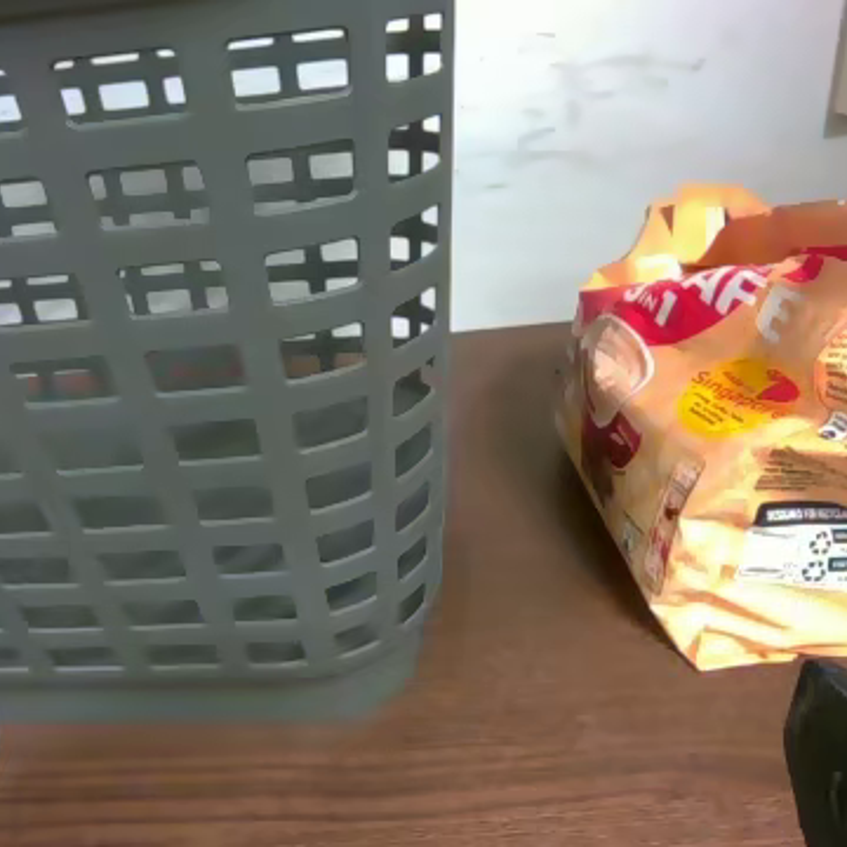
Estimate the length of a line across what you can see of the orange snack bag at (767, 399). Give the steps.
Physical span ~ 18.4 cm
Edges: (722, 668), (801, 204)
Span in pixels = sqrt((801 - 722)**2 + (668 - 204)**2) = 471 px
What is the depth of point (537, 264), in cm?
60.1
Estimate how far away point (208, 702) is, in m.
0.288
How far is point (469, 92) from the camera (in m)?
0.536
